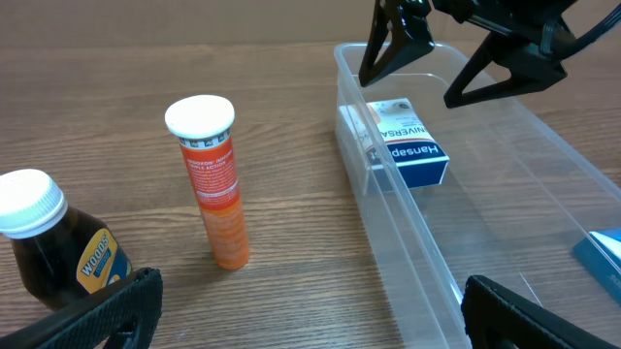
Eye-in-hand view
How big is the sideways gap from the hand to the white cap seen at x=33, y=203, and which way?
129 mm to the left to line up with the white cap seen at x=33, y=203.

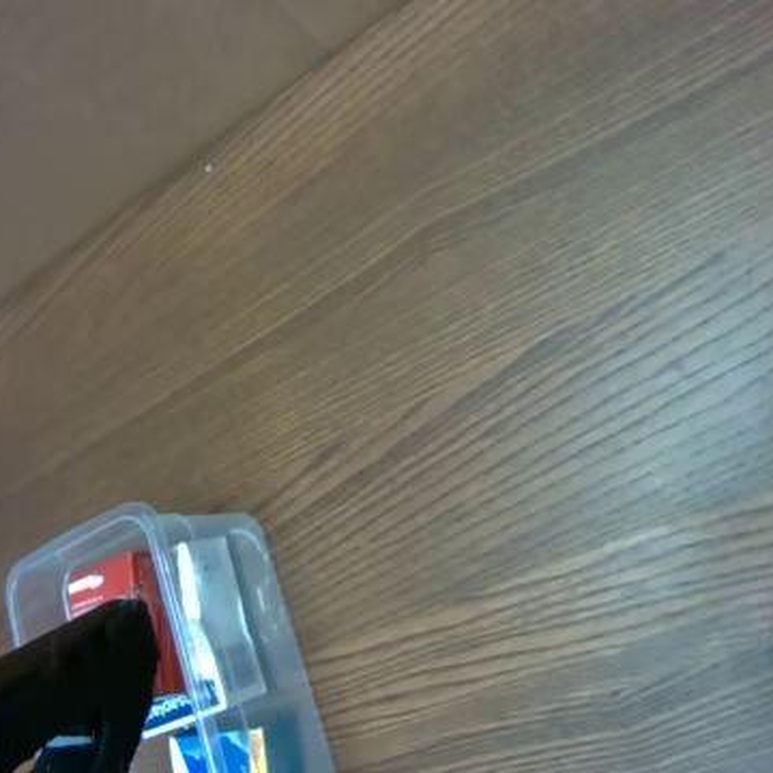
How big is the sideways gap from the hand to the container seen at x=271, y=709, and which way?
124 mm to the left to line up with the container.

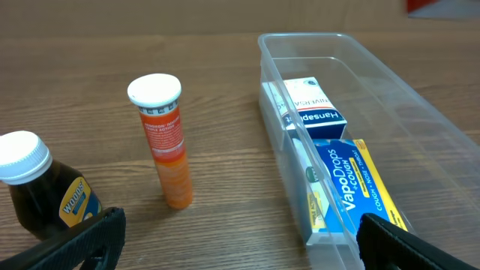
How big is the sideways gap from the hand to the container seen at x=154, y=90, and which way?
55 mm to the left to line up with the container seen at x=154, y=90.

